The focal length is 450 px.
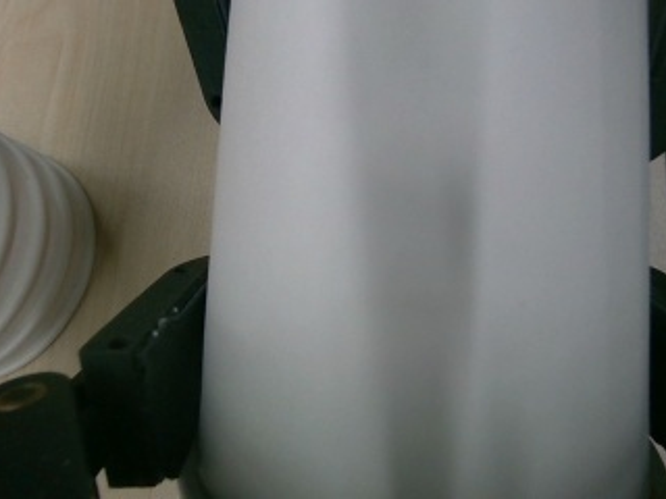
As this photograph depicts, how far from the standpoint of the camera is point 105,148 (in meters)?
0.179

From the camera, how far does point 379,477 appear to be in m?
0.056

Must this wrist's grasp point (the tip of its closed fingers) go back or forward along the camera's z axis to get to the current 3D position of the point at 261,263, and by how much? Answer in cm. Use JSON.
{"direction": "back", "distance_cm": 5.3}

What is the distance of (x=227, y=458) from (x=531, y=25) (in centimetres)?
6.9

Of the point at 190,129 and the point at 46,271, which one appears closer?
the point at 46,271

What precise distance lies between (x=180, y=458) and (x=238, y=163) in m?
0.049

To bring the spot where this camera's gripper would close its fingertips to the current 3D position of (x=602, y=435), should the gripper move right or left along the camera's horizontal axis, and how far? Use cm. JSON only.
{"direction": "right", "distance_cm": 1.8}

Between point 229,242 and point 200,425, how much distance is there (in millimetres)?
32

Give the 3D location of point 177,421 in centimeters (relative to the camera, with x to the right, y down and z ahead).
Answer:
(-2.5, 2.8, 7.5)

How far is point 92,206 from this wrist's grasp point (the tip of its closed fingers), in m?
0.126

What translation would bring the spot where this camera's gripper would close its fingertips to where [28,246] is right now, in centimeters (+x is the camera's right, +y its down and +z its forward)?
(-11.0, -0.8, 3.0)

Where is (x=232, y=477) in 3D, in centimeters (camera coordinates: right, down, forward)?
(-1.5, 3.3, 6.6)

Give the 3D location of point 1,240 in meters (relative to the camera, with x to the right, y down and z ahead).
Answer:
(-0.093, -0.003, 0.134)

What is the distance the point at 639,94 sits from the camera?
5.6cm

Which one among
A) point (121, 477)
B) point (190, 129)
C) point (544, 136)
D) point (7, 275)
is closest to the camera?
point (544, 136)

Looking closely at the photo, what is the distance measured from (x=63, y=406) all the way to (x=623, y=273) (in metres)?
0.076

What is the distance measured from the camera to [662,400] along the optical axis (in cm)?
6.4

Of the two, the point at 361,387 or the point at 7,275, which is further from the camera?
the point at 7,275

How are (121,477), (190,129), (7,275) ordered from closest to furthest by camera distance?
(121,477) < (7,275) < (190,129)

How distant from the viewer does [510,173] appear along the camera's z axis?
50mm

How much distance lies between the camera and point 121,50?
0.618 feet

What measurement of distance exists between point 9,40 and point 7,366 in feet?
0.448

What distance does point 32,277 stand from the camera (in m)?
0.145

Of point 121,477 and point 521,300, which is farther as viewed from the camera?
point 121,477

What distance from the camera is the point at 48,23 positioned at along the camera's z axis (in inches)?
7.78

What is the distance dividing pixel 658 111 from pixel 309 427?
7.1cm

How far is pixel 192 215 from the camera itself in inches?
6.57
